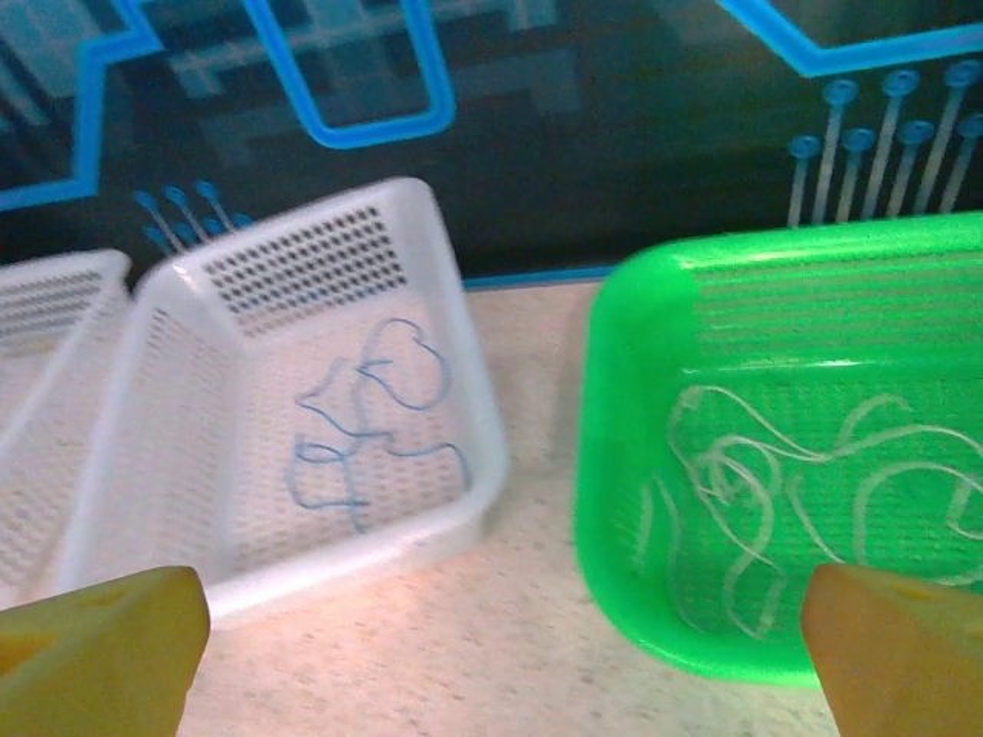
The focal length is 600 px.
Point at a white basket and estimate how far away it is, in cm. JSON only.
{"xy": [301, 375], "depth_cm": 53.6}
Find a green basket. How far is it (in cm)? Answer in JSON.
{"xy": [784, 418], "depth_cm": 39.7}
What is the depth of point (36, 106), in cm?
52.3
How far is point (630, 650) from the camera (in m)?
0.33
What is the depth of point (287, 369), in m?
0.55
